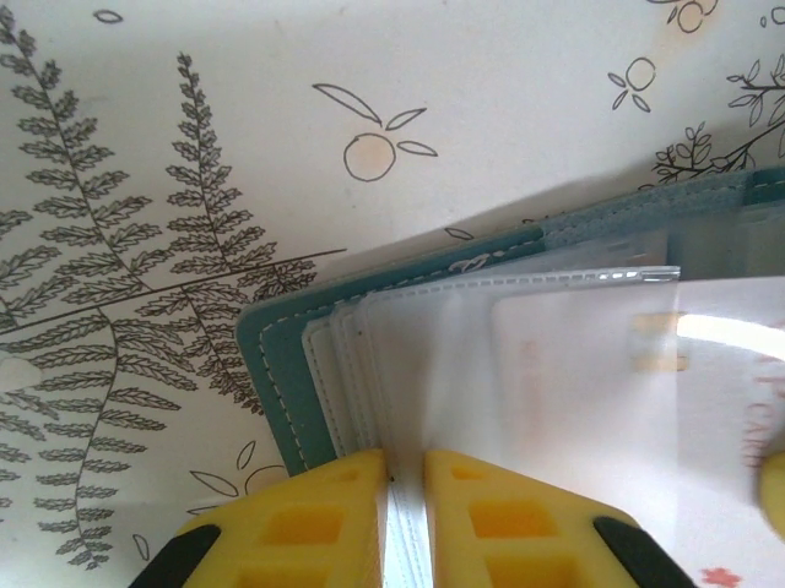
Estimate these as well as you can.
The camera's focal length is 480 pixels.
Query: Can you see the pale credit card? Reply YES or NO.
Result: YES.
